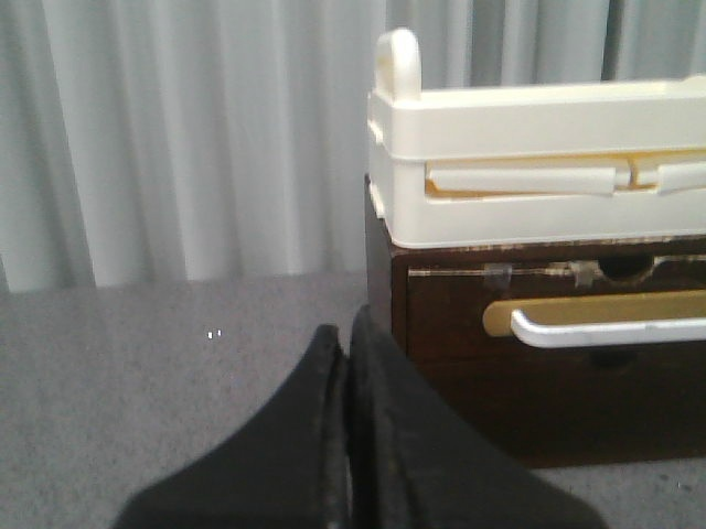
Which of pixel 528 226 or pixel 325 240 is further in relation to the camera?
pixel 325 240

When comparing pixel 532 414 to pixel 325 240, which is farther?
pixel 325 240

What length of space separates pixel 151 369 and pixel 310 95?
41.6cm

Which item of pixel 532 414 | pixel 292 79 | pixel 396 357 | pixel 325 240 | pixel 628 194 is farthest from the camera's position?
pixel 325 240

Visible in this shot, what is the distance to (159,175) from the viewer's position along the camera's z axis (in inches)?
31.09

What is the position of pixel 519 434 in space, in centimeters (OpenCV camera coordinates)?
(13.3, 15.7, 43.8)

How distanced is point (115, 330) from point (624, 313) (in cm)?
60.9

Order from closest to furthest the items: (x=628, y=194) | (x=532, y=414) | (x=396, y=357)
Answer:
(x=396, y=357) < (x=628, y=194) < (x=532, y=414)

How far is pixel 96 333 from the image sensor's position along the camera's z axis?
712mm

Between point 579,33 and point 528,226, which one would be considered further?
point 579,33

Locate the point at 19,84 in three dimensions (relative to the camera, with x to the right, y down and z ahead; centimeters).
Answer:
(-45.5, -21.2, 74.1)

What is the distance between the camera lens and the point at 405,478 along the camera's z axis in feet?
0.210

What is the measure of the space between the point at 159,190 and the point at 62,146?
14.4cm

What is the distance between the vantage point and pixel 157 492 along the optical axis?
58 mm

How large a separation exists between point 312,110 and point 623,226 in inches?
19.22

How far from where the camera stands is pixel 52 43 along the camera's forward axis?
707 millimetres

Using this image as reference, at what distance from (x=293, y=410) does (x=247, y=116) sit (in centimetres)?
72.7

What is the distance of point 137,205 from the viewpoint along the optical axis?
2.649ft

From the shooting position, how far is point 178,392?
58.8 centimetres

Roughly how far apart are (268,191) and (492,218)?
48.5cm

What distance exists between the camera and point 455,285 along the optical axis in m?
0.389

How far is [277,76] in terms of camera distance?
75.3 centimetres

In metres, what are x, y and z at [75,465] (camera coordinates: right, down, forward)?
(-0.252, 0.205, 0.494)
